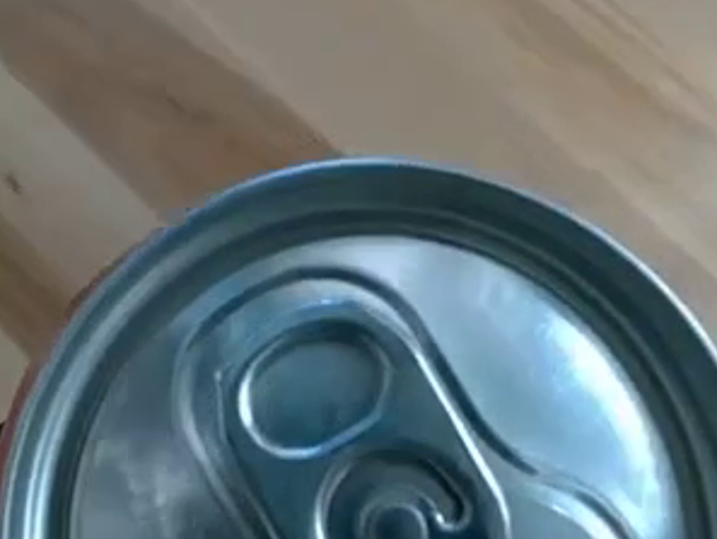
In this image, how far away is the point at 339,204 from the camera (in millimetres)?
68

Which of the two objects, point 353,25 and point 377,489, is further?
point 353,25

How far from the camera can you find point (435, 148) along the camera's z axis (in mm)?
200

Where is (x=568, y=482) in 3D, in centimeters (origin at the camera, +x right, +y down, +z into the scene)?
(1.7, 1.8, 6.7)

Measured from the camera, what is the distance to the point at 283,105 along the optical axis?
195mm

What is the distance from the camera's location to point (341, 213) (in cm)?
6.9

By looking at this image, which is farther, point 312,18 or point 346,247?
point 312,18

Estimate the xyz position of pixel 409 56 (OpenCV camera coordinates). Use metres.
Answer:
(0.012, -0.054, 0.205)

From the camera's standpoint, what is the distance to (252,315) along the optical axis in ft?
0.217

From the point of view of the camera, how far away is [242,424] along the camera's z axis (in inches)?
2.50

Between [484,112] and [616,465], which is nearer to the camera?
[616,465]

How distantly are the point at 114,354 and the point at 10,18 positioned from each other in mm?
156

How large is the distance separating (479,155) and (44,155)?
0.348 feet

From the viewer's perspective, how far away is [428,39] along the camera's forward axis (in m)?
0.208

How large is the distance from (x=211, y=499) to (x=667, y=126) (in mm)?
186

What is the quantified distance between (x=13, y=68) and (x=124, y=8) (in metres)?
0.032

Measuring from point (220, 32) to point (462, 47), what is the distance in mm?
62

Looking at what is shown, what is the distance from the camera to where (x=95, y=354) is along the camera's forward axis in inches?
2.46

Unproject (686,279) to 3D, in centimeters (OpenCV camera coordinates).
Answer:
(8.0, 0.3, 20.3)

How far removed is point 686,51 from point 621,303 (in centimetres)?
17.5

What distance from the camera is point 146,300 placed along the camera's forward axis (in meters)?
0.064
